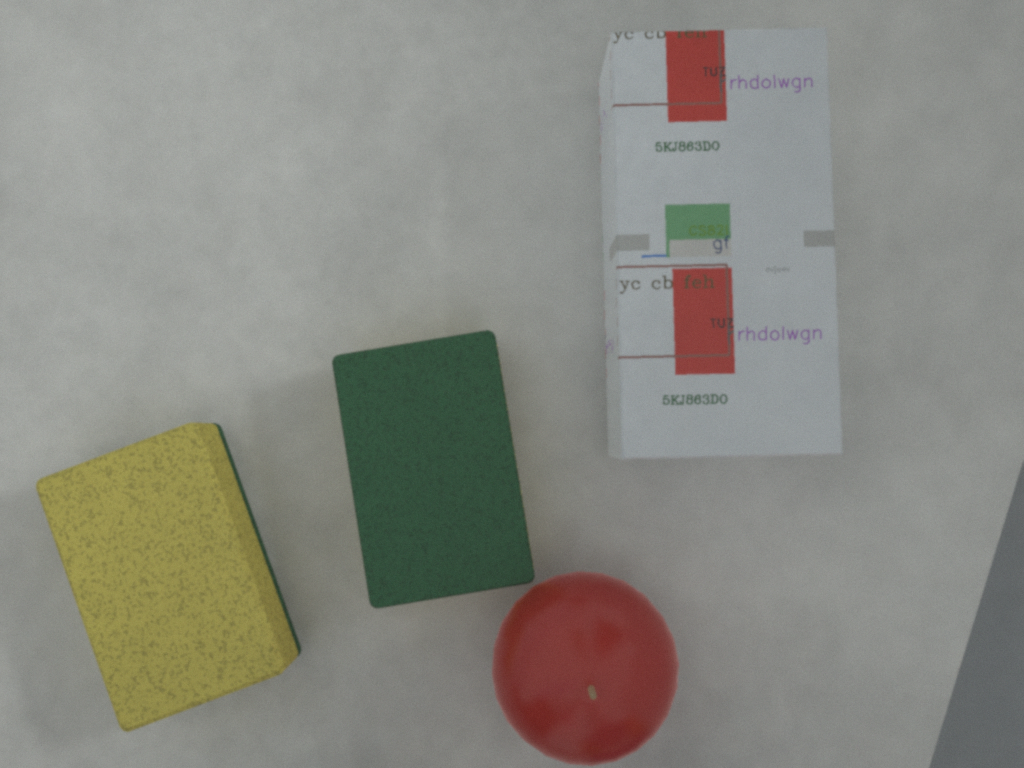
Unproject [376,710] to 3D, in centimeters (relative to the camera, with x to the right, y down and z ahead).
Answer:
(-6.0, 14.5, 43.6)

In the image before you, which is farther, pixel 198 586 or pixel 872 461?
pixel 872 461

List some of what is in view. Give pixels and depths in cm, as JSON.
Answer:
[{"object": "box", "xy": [719, 245], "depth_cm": 38.6}]

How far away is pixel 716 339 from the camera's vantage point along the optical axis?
15.12 inches

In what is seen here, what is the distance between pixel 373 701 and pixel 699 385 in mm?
202

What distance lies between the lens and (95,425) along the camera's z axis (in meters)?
0.443

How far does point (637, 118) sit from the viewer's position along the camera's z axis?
38.8 cm

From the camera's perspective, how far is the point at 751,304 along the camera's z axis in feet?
1.262

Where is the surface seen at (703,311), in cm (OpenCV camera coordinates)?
(7.5, -2.8, 38.5)

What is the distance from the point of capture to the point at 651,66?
1.277 ft

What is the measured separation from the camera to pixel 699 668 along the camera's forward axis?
43.7cm

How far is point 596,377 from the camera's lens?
0.443 meters

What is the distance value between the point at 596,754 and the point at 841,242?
24.7 centimetres

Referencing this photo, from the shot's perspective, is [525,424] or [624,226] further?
[525,424]

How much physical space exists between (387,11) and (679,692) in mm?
335

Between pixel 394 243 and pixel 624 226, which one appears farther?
pixel 394 243

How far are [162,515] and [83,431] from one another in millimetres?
69

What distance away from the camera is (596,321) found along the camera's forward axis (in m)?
0.444
